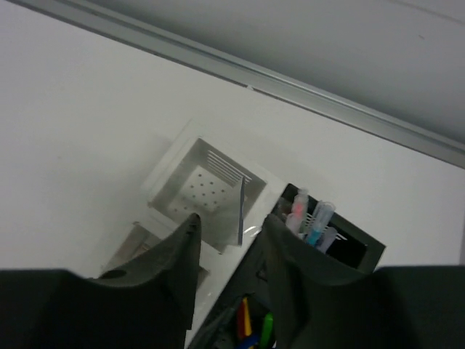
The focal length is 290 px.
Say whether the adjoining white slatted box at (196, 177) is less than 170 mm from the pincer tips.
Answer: No
